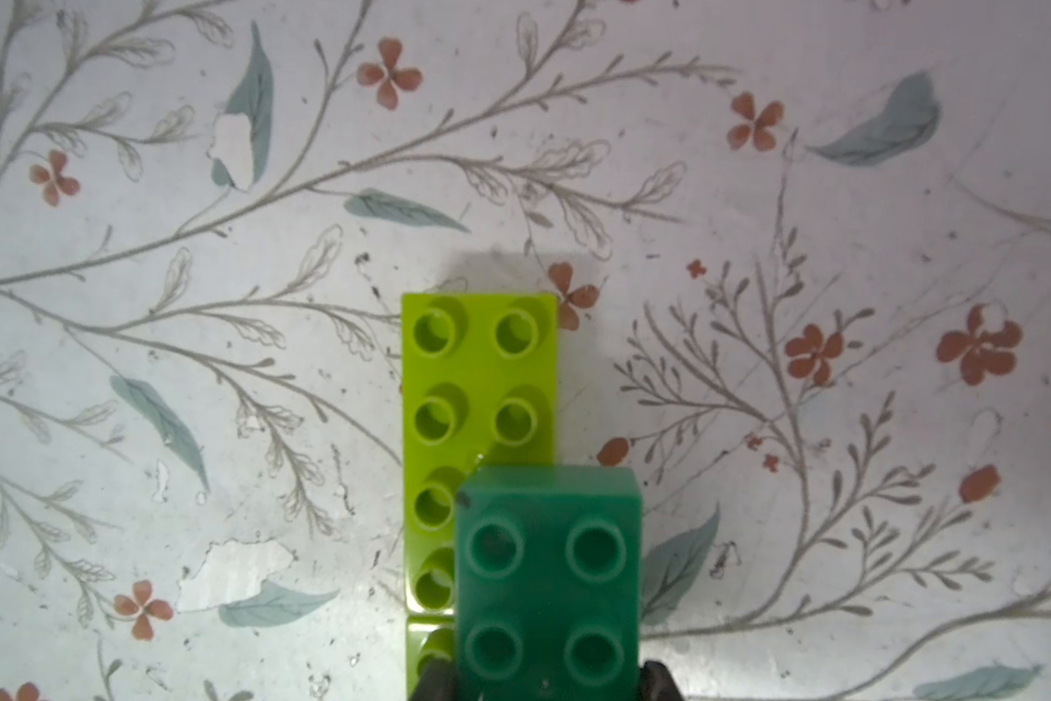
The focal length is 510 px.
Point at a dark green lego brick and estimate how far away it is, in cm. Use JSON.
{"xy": [545, 521], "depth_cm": 8.7}
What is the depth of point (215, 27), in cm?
12.2
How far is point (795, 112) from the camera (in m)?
0.115
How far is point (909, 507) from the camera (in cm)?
12.0
